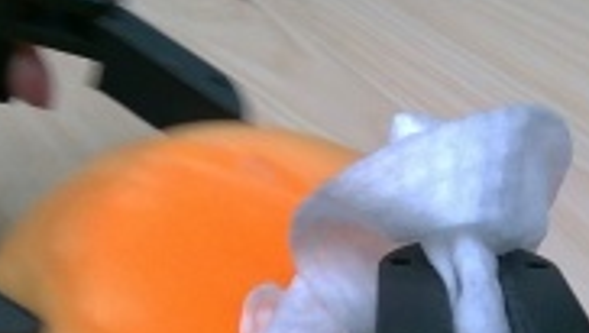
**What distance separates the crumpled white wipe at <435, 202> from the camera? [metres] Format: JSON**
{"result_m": 0.104}

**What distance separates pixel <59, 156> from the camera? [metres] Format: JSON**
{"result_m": 0.307}

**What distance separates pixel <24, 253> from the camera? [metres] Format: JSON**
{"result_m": 0.146}

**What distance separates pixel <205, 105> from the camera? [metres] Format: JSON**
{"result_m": 0.172}

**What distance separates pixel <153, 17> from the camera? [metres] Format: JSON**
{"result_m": 0.389}

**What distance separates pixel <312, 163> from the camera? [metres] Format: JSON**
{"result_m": 0.149}

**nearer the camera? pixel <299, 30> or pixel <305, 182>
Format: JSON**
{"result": "pixel <305, 182>"}

